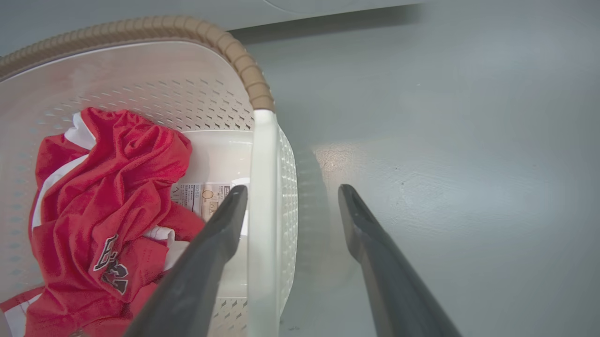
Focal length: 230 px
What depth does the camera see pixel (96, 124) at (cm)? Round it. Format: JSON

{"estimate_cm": 21}

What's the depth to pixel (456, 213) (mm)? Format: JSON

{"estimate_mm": 207}

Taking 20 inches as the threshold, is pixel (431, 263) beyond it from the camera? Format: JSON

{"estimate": false}

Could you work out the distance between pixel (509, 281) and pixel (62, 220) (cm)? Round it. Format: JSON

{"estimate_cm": 37}

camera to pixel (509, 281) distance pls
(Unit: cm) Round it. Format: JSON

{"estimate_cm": 19}

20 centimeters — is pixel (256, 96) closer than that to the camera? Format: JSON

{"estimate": true}

